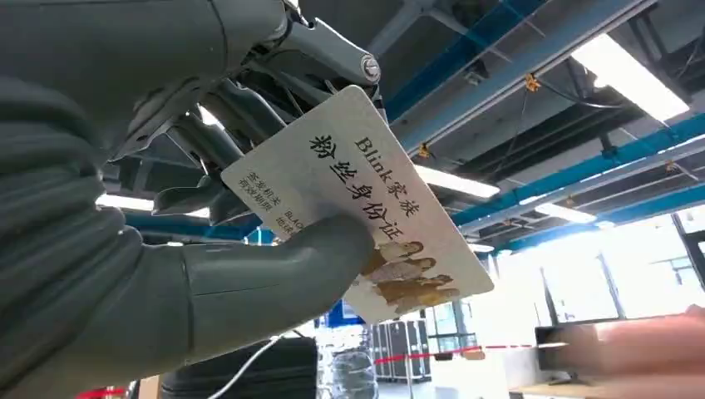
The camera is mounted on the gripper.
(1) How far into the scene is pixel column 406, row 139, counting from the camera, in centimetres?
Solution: 282.6 cm
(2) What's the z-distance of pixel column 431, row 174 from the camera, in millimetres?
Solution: 3108 mm
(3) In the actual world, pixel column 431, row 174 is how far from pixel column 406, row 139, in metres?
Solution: 0.458 m
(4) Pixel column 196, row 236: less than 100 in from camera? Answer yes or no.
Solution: No
